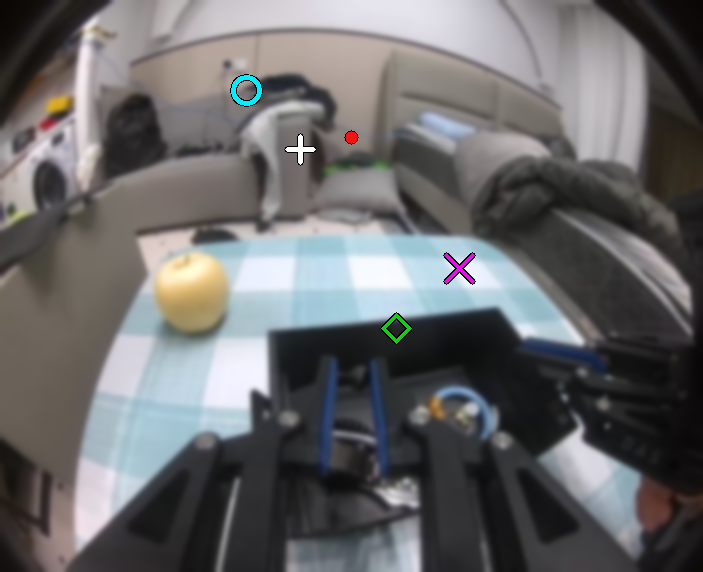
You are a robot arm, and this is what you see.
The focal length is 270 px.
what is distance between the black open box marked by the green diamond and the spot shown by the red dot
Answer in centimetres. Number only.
181.7
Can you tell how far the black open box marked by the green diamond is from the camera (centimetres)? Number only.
17.9
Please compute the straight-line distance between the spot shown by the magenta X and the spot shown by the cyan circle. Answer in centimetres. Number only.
130.4
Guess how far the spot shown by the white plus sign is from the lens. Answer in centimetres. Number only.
105.0
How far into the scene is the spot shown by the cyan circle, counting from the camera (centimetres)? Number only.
94.1
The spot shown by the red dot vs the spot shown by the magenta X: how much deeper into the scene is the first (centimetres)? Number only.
122.5
